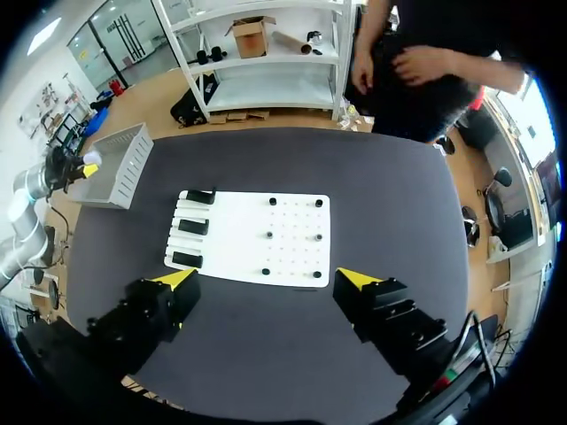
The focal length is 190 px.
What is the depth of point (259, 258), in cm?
29.7
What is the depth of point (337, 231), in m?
0.306
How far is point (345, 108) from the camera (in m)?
1.290
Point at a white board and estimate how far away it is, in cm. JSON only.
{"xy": [252, 240], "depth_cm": 31.0}
